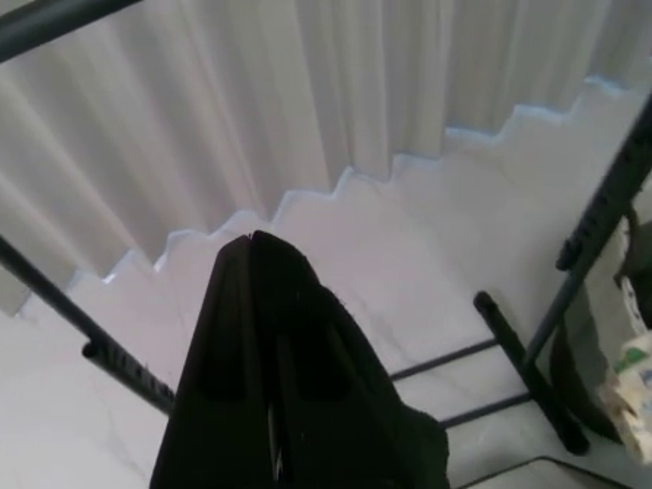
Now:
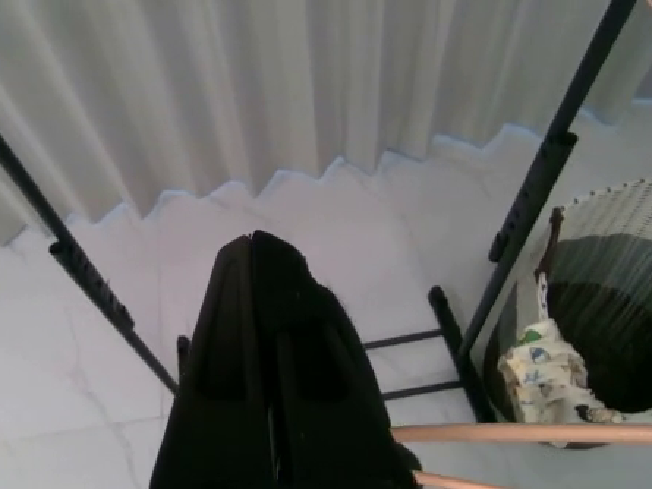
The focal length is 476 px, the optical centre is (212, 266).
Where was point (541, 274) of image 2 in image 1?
[624, 279]
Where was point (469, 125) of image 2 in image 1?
[479, 113]
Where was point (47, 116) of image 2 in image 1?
[40, 178]
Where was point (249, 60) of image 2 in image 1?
[244, 86]
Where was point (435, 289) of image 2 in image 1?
[481, 294]
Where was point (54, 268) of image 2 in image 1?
[71, 331]
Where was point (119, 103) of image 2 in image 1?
[113, 151]
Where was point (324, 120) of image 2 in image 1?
[329, 134]
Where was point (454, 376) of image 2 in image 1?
[522, 389]
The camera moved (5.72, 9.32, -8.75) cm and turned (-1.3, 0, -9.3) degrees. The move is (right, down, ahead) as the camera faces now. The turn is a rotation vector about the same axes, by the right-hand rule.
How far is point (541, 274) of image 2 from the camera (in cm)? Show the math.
Match in image 1: (624, 279)
Lens distortion: small
With the camera's turn undone = (624, 279) rotated by (1.3, 0, 9.3) degrees = (617, 335)
Disparity in x = 617 − 541 = 76 px
Pixels from centre = 617 − 212 = 405 px
Depth = (focal length × move right − pixels from centre × move ahead) / disparity = (476 × 5.72 − 405 × (-8.75)) / 76 = (2722.72 − (-3543.75)) / 76 = 6266.47 / 76 = 82.5 cm
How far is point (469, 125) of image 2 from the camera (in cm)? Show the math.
Match in image 1: (479, 113)
Lens distortion: small
With the camera's turn undone = (479, 113) rotated by (1.3, 0, 9.3) degrees = (503, 147)
Disparity in x = 503 − 469 = 34 px
Pixels from centre = 503 − 212 = 291 px
Depth = (focal length × move right − pixels from centre × move ahead) / disparity = (476 × 5.72 − 291 × (-8.75)) / 34 = (2722.72 − (-2546.25)) / 34 = 5268.97 / 34 = 155.0 cm
